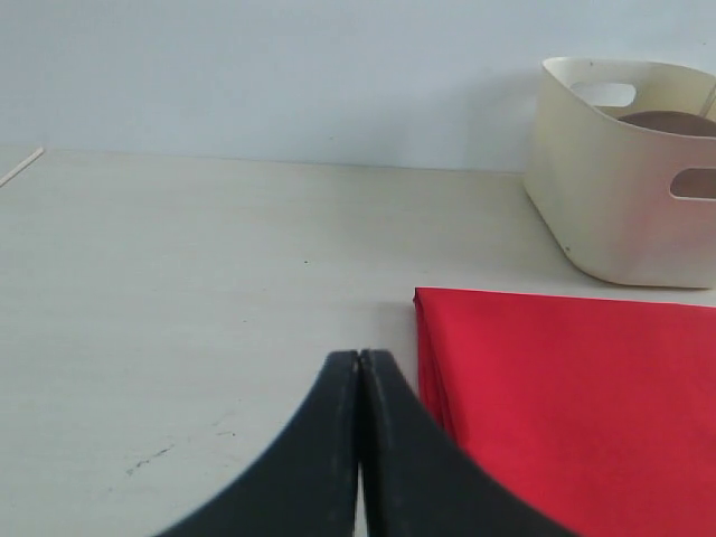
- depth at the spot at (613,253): 46.9 cm.
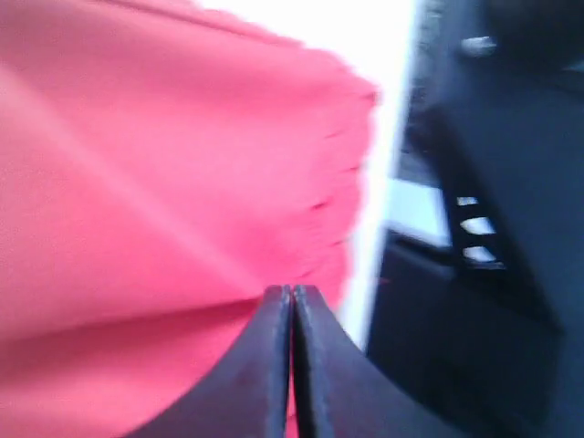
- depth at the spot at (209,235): 21.1 cm.
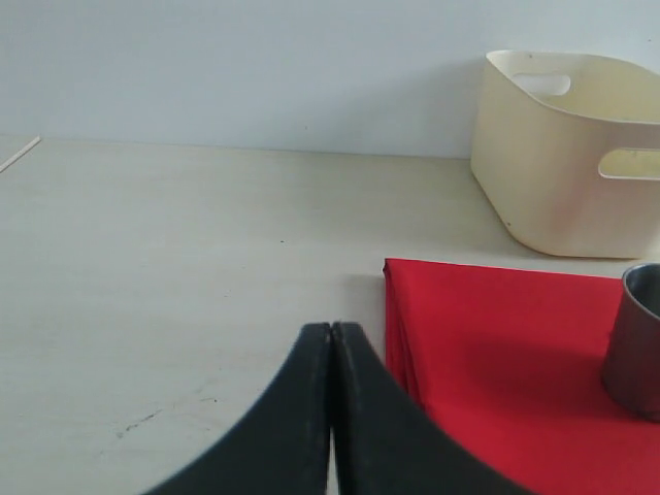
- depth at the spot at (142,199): 55.0 cm.
